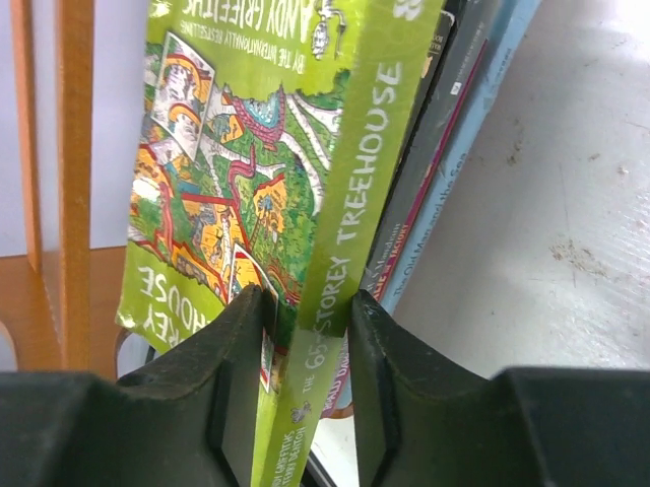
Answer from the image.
Query: Which is at less depth: the spot at pixel 569,312 or the spot at pixel 280,148?
Result: That would be the spot at pixel 280,148.
Query: Need the camera-distance difference: the spot at pixel 89,95 minus the spot at pixel 385,156. Use cm.
Result: Just about 2.6 centimeters.
Query: which is nearer, the dark book at 431,133 or the green book at 295,152
Result: Should be the green book.
Query: nearer the camera? the spot at pixel 215,379 or the spot at pixel 423,150
Result: The closer one is the spot at pixel 215,379.
Query: How far away from the viewer does the spot at pixel 416,180 sit in cm?
Result: Depth: 15.6 centimeters.
